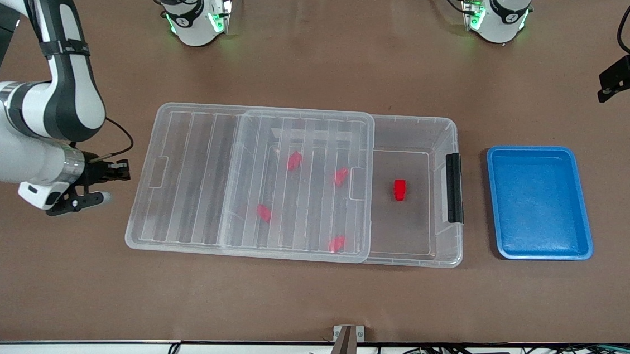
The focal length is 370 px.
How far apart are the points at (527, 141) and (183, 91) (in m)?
1.129
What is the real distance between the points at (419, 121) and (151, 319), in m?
0.960
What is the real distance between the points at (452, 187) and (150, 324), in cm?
87.8
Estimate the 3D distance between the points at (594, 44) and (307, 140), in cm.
107.7
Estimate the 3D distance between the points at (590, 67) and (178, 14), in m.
1.369
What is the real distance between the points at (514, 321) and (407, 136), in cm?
59.1
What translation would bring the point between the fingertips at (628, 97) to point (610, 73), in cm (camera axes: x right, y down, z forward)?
-7.5, -2.8, -6.2
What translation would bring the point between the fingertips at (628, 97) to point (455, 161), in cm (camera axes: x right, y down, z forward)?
-20.0, 11.5, 31.2
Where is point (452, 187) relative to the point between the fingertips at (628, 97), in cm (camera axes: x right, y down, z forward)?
-21.3, 17.7, 29.3
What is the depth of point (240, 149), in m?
0.964
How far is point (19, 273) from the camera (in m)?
1.029
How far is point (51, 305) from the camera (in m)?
1.000
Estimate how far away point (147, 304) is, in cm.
100.5
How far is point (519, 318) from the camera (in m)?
0.974
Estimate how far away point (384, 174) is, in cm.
112.1
